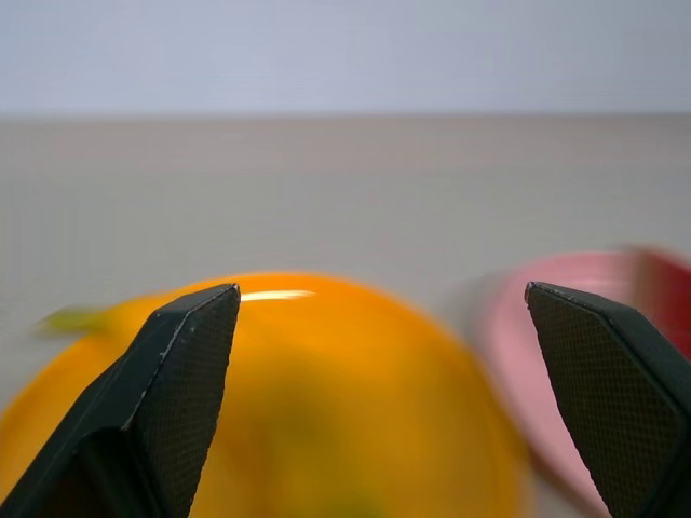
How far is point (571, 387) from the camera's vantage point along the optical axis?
0.083 meters

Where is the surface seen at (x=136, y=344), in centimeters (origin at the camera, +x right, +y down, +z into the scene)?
(-3.4, 1.4, 6.8)

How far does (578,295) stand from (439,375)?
131mm

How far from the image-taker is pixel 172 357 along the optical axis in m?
0.066

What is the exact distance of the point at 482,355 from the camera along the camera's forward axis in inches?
8.75

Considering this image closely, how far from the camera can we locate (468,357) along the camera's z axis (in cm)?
21.4

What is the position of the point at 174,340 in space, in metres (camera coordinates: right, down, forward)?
(-0.028, 0.013, 0.068)

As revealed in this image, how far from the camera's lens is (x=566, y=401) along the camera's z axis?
8.5 cm

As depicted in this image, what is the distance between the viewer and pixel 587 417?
0.253 feet

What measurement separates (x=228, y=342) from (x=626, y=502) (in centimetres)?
7.8

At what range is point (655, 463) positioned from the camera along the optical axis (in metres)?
0.061

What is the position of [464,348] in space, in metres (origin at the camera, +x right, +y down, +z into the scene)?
(0.062, 0.046, 0.223)

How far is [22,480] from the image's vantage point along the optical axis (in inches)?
2.12

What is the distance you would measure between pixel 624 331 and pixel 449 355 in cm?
15.0

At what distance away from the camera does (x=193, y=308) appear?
0.078 metres

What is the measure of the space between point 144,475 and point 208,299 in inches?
1.33
